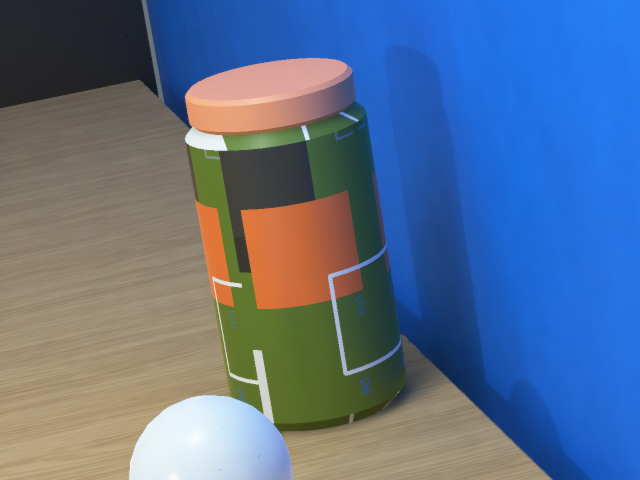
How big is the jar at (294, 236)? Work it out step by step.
Physical span ≈ 15.9 cm
Edges: (264, 63), (328, 427)
Span in pixels = √((328 − 264)² + (427 − 63)²) = 370 px
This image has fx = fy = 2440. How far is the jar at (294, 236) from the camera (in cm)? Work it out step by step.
Depth = focal length × physical span / span in pixels = 2440 × 15.9 / 370 = 104.9 cm
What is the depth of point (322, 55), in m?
1.262
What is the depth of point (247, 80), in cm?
103.2
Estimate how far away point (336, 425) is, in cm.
103.8
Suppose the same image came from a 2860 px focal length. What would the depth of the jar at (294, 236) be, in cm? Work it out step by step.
Depth = focal length × physical span / span in pixels = 2860 × 15.9 / 370 = 122.9 cm
